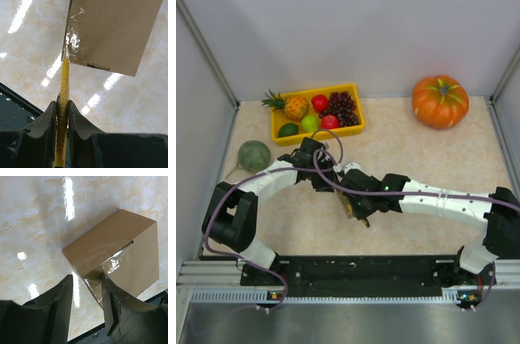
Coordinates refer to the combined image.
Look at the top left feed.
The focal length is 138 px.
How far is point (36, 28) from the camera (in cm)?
23.7
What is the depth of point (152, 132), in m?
0.273
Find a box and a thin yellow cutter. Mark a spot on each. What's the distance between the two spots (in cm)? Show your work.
Box: pixel (112, 31), depth ≈ 16.7 cm
Thin yellow cutter: pixel (64, 84), depth ≈ 14.1 cm
Gap across the image ≈ 8.7 cm
Depth gap = 16.7 - 14.1 = 2.6 cm
Distance = √(gap across the image² + depth gap²) = √(8.7² + 2.6²) = 9.1 cm
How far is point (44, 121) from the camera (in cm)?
8.9
